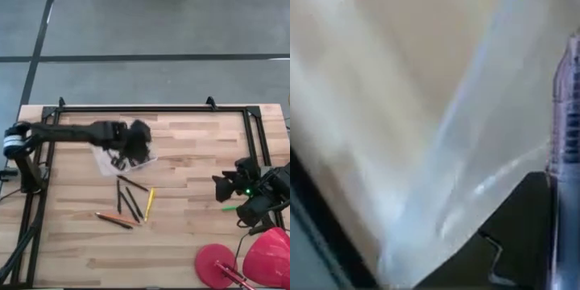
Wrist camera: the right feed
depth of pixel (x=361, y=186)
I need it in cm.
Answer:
around 41.4 cm
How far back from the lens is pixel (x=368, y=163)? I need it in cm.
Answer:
around 40.9 cm
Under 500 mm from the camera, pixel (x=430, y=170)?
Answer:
yes
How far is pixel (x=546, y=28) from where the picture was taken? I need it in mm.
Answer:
around 280 mm
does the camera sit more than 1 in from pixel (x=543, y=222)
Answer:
yes
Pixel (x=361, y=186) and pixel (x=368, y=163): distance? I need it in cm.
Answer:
around 2.1 cm
